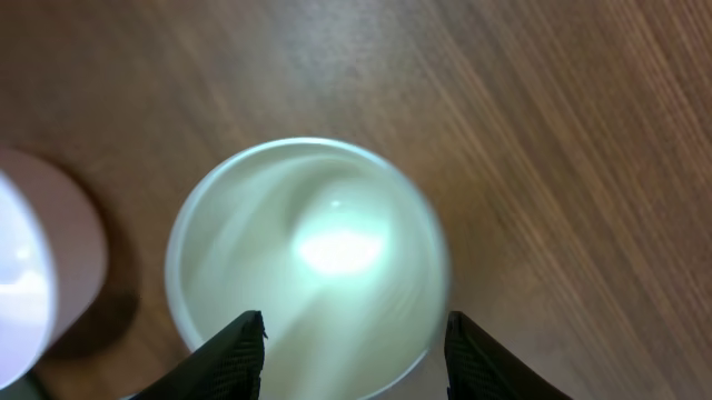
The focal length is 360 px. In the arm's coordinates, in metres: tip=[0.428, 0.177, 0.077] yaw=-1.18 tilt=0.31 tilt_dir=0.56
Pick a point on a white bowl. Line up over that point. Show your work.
White bowl: at (307, 243)
Where the gripper would land: (363, 244)
Offset right in the picture ≈ -0.028 m
Offset up in the picture ≈ 0.000 m
Picture right, in the arm's axes = (cos(yaw), sin(yaw)) = (cos(-1.18), sin(-1.18)) = (0.381, -0.925)
Picture up, in the arm's axes = (-sin(yaw), cos(yaw)) = (0.925, 0.381)
Move = offset right × picture right + offset up × picture up = -0.028 × (0.381, -0.925) + 0.000 × (0.925, 0.381) = (-0.011, 0.026) m
Goal = tip + move = (0.428, 0.177) + (-0.011, 0.026) = (0.417, 0.203) m
Distance to move = √((-0.011)² + 0.026²) = 0.028 m
Lined up already (within 0.02 m)? 0.028 ≥ 0.02, so no
